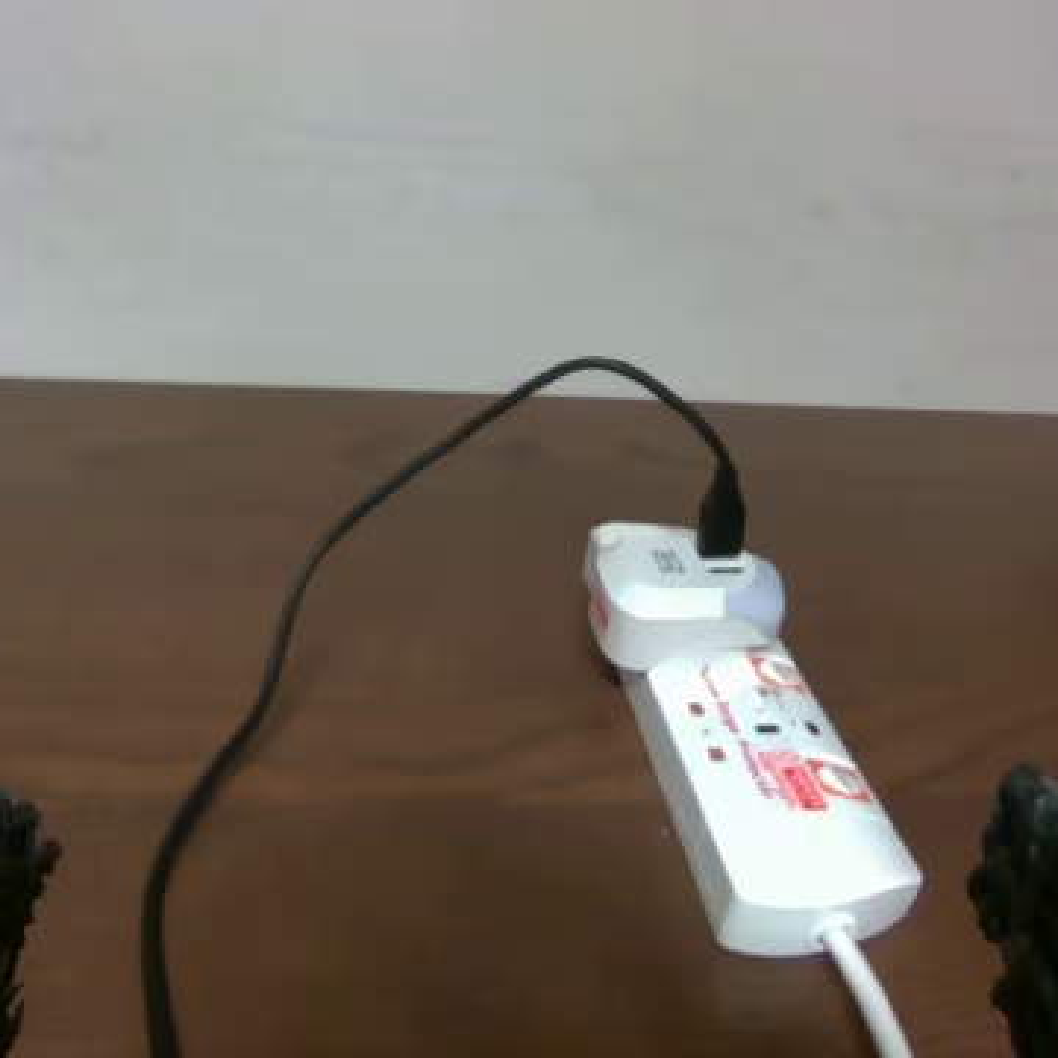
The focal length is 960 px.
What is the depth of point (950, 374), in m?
0.665
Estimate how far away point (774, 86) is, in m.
0.559
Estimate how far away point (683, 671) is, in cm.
34.8
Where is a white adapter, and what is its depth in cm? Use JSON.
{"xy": [803, 868], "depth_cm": 27.6}
